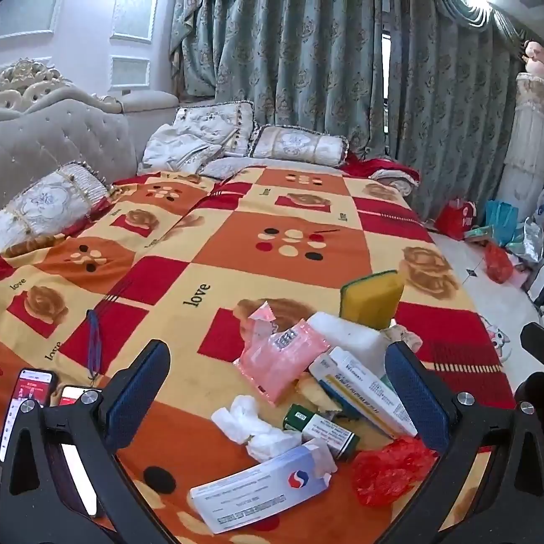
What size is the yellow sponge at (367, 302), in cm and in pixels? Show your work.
Actual size ≈ 5.3 cm
Endpoints: (361, 324), (377, 273)
Size in the image = √((377 - 361)² + (324 - 273)²) = 53 px
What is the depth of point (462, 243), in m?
1.79
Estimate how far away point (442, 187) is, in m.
1.88
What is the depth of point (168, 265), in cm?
45.2
